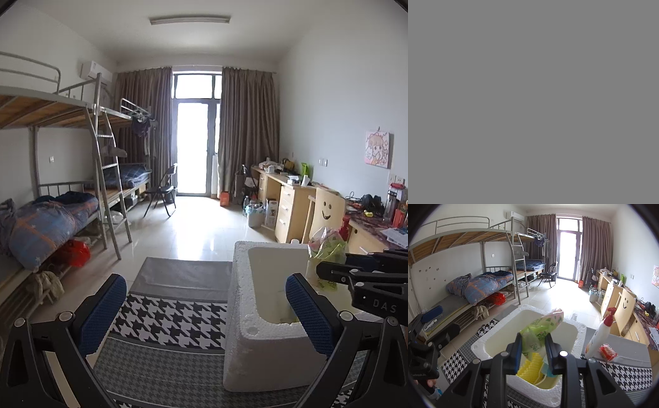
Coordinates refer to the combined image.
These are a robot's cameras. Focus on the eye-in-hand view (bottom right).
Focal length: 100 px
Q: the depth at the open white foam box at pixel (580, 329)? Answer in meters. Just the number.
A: 0.179
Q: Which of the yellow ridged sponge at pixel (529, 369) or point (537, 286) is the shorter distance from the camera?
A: yellow ridged sponge at pixel (529, 369)
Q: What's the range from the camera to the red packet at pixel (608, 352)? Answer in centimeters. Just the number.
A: 25.2
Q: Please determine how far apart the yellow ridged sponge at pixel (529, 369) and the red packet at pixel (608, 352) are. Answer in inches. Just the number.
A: 12.1
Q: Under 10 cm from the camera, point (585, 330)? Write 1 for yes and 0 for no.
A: 0
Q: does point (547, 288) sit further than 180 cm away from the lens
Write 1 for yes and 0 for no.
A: 1
